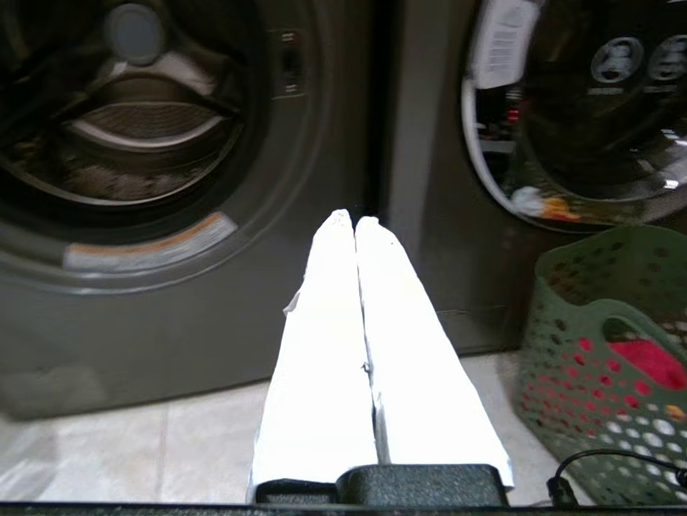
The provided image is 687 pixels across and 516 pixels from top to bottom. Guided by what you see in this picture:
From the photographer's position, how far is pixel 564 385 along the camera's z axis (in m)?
0.680

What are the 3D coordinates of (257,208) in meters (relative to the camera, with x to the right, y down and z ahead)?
(-0.123, -0.070, 0.657)

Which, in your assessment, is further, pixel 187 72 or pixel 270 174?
pixel 187 72

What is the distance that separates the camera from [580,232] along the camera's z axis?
75.5cm

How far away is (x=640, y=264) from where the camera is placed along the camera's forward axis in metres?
0.789

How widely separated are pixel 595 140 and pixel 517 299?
298 millimetres

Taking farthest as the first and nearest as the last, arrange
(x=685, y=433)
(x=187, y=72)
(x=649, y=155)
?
1. (x=187, y=72)
2. (x=649, y=155)
3. (x=685, y=433)

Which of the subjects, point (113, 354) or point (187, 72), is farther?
point (187, 72)

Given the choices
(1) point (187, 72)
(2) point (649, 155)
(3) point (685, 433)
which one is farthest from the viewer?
(1) point (187, 72)

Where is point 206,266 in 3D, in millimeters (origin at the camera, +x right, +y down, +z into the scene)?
(-202, 13, 670)

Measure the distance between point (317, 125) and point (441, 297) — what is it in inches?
14.76

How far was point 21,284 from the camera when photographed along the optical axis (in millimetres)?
602

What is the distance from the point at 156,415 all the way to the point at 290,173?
1.689 ft

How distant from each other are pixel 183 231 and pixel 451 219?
0.393m

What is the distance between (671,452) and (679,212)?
1.321 feet

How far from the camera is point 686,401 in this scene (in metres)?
0.528

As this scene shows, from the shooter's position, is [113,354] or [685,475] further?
[113,354]

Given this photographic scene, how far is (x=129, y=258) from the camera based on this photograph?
25.65 inches

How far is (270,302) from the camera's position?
29.40 inches

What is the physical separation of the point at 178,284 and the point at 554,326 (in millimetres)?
531

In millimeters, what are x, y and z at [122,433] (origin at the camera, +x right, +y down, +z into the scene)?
(-388, 308, 783)

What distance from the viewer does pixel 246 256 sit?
26.55 inches

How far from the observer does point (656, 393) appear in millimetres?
555
